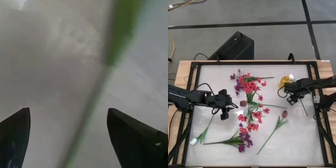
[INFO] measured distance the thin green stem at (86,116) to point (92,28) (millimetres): 64
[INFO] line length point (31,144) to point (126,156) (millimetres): 70
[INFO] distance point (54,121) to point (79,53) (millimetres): 53
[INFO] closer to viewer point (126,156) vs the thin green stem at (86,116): point (126,156)
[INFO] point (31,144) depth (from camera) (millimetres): 122
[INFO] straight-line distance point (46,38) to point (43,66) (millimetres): 18
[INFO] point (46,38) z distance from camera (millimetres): 106
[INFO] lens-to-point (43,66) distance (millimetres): 109
